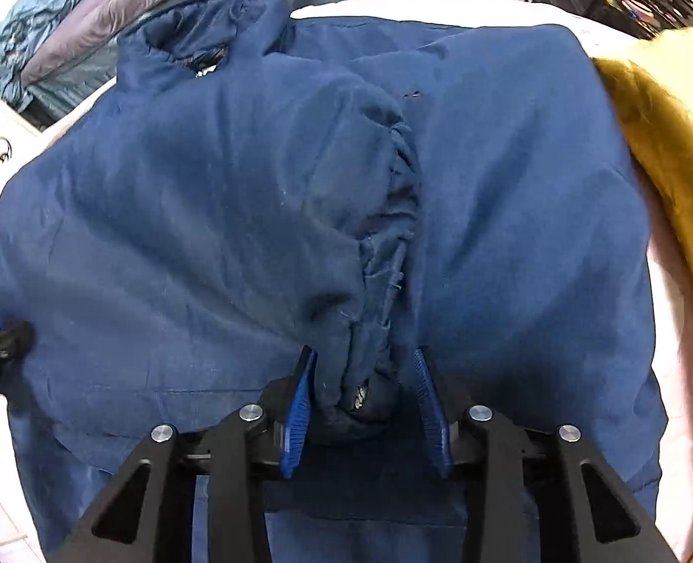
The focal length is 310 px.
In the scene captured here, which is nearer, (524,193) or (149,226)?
(524,193)

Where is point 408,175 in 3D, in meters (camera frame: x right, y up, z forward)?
(0.023, 0.040, 0.110)

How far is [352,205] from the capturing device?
0.105 m

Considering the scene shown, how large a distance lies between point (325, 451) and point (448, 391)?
60 millimetres

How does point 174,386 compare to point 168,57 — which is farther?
point 168,57

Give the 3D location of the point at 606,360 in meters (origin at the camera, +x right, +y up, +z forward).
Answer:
(0.095, -0.030, 0.081)

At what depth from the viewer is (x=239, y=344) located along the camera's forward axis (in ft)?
0.395

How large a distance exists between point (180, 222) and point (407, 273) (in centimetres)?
10.4

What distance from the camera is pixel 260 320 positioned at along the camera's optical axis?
0.121 m

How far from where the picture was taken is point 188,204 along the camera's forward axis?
128 millimetres

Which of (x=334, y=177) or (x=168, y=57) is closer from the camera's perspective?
(x=334, y=177)

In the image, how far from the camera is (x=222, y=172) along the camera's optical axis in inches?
4.97

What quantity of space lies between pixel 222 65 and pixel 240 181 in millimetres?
120

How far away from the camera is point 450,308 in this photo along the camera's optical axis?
111 mm

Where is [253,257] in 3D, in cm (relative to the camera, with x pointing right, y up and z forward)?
(-3.8, 1.0, 12.2)

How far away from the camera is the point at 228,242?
0.125 m

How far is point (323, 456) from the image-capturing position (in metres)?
0.111

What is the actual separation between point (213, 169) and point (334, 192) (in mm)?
66

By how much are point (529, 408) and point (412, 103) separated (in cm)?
13.6

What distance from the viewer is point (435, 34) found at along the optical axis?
0.476 ft

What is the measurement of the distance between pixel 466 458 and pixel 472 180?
0.096 metres
